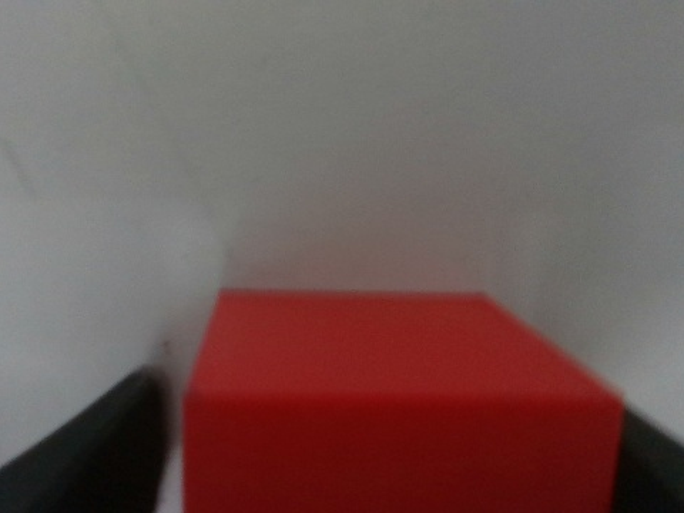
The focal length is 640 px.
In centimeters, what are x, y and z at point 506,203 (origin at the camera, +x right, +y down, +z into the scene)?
(3.1, -1.0, 12.5)

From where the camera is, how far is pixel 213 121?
11.4 centimetres

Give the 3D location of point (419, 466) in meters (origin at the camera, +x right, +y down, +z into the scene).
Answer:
(0.010, 0.028, 0.086)

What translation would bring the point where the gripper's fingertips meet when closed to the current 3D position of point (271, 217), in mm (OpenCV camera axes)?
(-14, -39, 0)

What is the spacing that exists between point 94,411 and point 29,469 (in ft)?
0.06

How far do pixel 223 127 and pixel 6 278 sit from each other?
48 millimetres

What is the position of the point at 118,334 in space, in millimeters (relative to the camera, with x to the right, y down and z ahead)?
(-42, 14, 119)

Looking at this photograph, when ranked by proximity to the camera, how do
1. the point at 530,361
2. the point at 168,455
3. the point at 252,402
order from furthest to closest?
1. the point at 168,455
2. the point at 530,361
3. the point at 252,402

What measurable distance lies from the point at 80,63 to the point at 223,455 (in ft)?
0.23

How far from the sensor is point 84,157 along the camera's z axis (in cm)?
11.2

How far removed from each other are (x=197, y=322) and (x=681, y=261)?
0.316 ft

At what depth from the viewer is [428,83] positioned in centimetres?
11.9

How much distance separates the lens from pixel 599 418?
9.1 centimetres

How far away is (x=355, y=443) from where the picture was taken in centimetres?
8.5

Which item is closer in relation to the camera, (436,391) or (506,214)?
(436,391)

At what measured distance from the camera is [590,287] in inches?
5.16

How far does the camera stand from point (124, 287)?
0.12 m

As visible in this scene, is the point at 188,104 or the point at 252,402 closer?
the point at 252,402

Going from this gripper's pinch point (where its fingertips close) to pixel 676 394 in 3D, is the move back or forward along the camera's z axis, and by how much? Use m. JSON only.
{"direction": "forward", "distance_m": 0.019}

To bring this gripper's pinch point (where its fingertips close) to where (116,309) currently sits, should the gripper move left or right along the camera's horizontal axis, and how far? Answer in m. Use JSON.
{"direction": "left", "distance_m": 0.043}

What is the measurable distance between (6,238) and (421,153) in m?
0.08

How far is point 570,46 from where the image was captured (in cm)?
12.1

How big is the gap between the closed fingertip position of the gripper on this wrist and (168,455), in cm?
3.6

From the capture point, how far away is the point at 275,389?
3.32 inches

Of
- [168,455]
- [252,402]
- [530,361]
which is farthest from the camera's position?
[168,455]
